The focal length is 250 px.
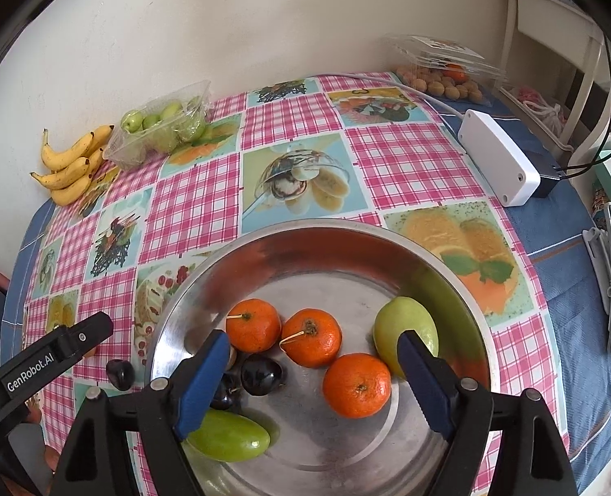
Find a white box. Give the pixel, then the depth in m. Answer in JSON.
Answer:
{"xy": [497, 158], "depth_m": 0.185}

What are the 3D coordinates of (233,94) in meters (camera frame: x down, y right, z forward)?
(-0.279, -0.129, 0.376)

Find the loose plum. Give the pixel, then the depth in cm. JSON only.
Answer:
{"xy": [120, 374], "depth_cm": 14.9}

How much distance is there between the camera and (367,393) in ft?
0.369

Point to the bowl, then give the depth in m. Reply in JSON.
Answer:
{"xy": [313, 240], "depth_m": 0.175}

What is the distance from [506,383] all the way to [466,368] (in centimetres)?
5.1

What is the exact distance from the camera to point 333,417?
13.6 centimetres

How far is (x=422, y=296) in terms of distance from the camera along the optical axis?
0.152 metres

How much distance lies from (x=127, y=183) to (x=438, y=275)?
0.410m

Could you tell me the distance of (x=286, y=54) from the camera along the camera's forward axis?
33.1 cm

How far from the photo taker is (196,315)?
168 millimetres

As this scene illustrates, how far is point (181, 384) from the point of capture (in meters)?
0.067

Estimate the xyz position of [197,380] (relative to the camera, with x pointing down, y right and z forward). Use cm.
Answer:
(4.5, -3.8, 7.2)

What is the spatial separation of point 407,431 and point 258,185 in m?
0.249

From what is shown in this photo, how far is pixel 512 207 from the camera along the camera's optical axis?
0.189 metres

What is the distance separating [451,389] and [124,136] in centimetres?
50.6

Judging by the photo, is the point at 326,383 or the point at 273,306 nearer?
the point at 326,383

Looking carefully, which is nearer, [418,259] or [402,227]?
[418,259]

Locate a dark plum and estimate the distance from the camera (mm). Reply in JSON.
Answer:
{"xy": [262, 374], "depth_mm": 139}

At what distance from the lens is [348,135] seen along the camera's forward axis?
262mm

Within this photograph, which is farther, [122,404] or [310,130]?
[310,130]
